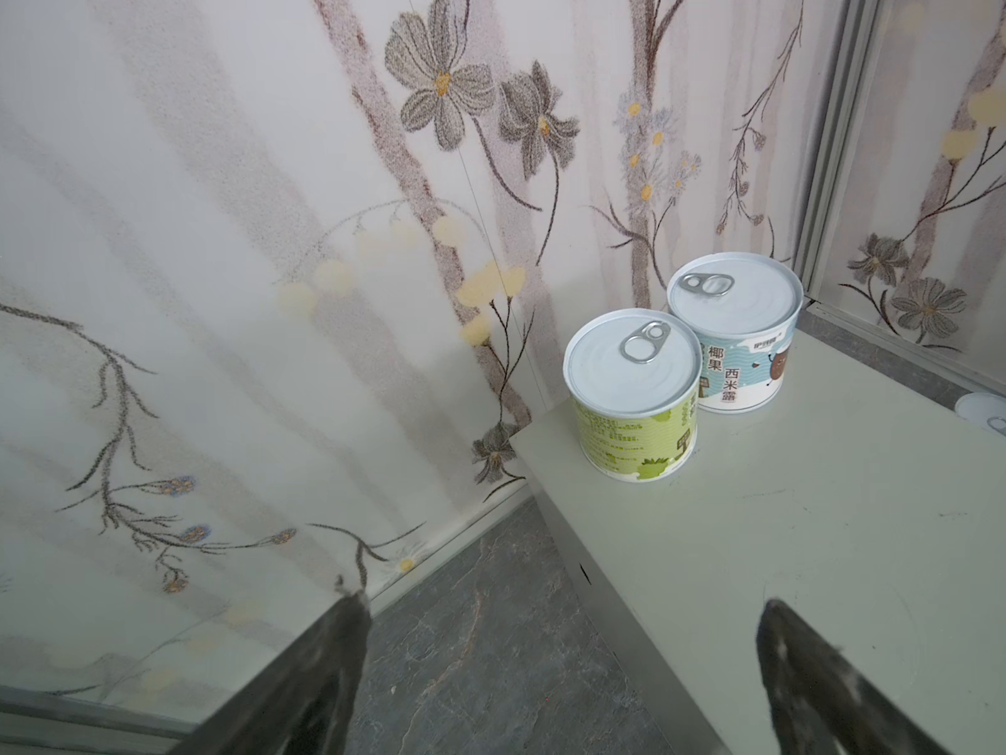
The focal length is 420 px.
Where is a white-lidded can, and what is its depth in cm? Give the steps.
Pixel: (734, 294)
Edges: (722, 253), (768, 401)
Span in the image = √((768 − 722)² + (401 − 253)²) = 155 px
Actual span ≈ 9.1 cm
Depth = focal length × actual span ÷ span in the image = 420 × 9.1 ÷ 155 = 24.7 cm
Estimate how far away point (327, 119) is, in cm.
33.9
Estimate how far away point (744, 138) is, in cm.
62.0
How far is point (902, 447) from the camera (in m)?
0.232
